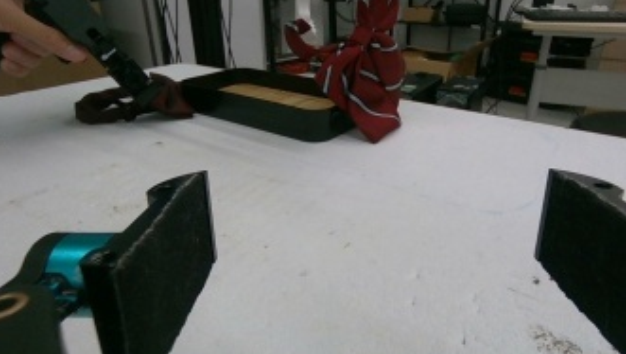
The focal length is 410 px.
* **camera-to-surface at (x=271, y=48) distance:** 272 centimetres
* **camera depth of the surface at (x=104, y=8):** 220 centimetres
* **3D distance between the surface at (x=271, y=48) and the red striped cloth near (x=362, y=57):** 250 centimetres
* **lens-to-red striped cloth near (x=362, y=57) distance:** 36 centimetres
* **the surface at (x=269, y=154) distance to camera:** 34 centimetres
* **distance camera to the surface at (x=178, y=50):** 138 centimetres
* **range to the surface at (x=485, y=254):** 21 centimetres
